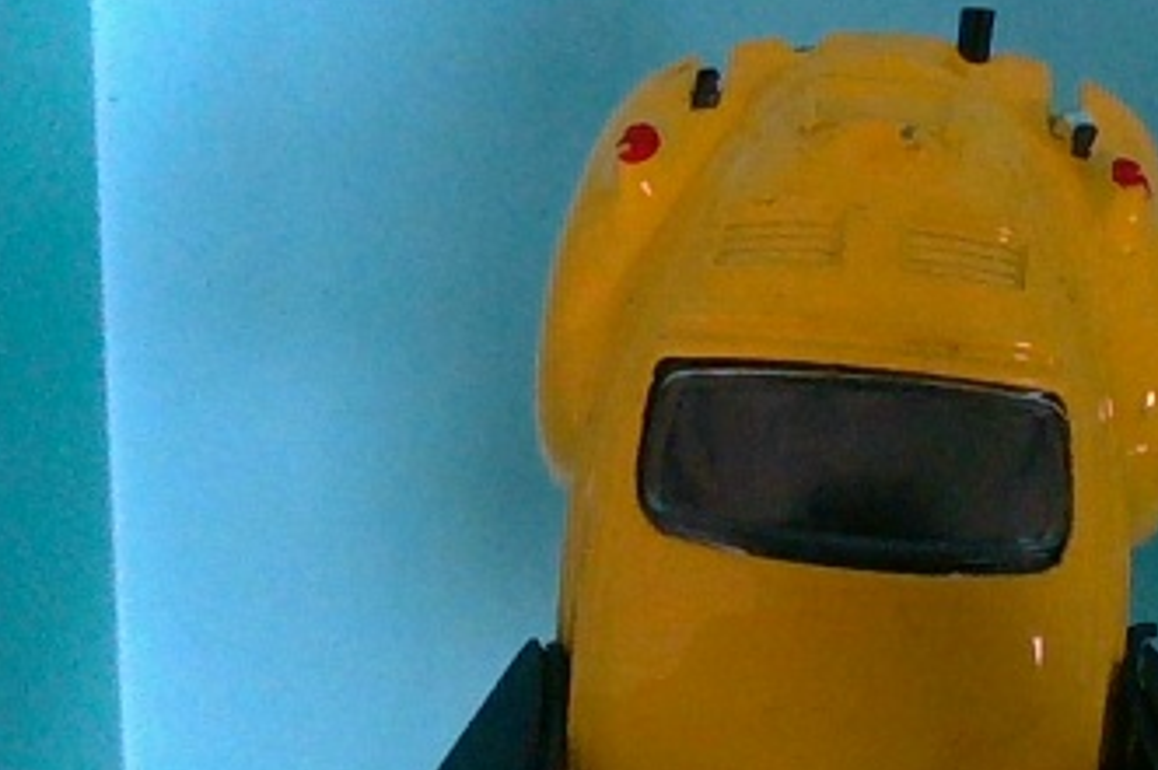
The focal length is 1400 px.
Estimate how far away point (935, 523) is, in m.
0.081
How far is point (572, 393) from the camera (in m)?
0.094
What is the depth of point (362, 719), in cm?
14.4
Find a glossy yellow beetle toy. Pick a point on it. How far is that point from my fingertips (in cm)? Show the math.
Where the fingertips would meet: at (799, 657), depth ≈ 10.2 cm
Glossy yellow beetle toy: at (851, 558), depth ≈ 8.1 cm
Forward = object depth - fingertip depth = 8.1 - 10.2 = -2.1 cm
Right of the fingertips ≈ 0.1 cm
Down from the fingertips ≈ -1.0 cm
Total distance = sqrt(forward^2 + right^2 + down^2) = sqrt((-2.1)^2 + 0.1^2 + (-1.0)^2) = 2.3 cm
